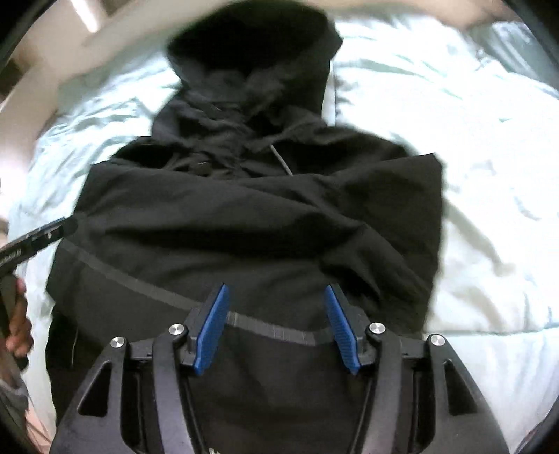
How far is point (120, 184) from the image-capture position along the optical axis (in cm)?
15.4

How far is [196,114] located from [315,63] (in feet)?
0.49

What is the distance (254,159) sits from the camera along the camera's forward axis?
19.7cm

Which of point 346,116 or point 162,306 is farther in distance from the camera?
point 346,116

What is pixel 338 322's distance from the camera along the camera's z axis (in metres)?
0.09

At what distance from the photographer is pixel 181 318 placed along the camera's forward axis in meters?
0.12

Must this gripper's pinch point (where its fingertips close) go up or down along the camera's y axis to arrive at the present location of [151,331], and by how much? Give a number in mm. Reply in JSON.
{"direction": "down", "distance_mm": 30}

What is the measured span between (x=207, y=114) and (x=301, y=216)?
17.8 cm

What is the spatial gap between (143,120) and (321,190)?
0.32 metres

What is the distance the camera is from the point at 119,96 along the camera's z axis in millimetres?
317

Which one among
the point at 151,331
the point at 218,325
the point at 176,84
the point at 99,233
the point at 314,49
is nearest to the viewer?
the point at 218,325

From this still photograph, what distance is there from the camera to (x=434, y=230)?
126mm

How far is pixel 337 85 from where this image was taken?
22.5cm

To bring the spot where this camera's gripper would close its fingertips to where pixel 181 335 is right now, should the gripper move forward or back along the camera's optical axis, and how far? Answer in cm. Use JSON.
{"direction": "back", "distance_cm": 6.1}

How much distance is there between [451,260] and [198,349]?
200 millimetres

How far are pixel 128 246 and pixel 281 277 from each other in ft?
0.41

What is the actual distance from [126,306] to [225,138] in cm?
18.0

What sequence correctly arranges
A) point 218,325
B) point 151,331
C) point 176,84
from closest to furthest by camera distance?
point 218,325, point 151,331, point 176,84

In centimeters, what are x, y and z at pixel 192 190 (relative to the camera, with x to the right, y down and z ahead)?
(-6.1, -3.0, 14.5)

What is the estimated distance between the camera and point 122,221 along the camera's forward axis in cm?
14.7

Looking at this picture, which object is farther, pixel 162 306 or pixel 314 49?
pixel 314 49

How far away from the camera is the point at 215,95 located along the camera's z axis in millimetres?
219

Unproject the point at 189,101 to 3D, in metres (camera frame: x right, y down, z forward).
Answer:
(-0.112, -0.165, 0.221)

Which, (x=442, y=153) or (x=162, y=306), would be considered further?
(x=442, y=153)

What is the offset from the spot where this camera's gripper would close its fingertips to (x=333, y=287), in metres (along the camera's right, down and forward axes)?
(0.027, -0.009, -0.025)

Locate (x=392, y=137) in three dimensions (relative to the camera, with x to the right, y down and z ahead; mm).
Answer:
(120, -100, 189)

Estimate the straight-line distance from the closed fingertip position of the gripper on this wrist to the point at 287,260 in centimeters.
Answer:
2.5
